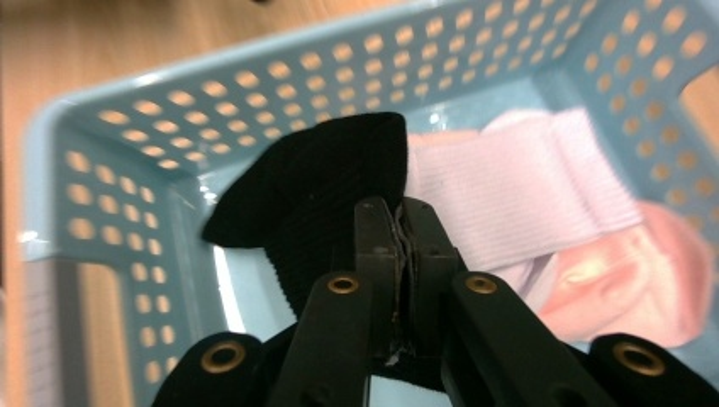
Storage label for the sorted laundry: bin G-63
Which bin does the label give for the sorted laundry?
Bin G-63
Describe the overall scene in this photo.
A light blue plastic basket with rows of holes sits on a wood-like surface. Inside are a black knitted item and some pale pink fabric items that look like socks. A black gripper with brass-coloured rings at its joints reaches in from the bottom of the view.
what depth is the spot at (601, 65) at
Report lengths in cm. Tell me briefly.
Maybe 21.3 cm.
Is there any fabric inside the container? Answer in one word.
Yes
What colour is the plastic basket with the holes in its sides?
Light blue
